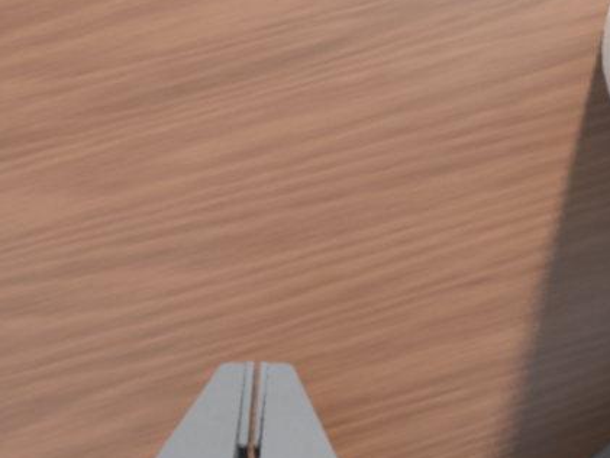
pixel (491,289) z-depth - 13 cm
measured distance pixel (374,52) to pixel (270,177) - 3 cm
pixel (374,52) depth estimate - 14 cm
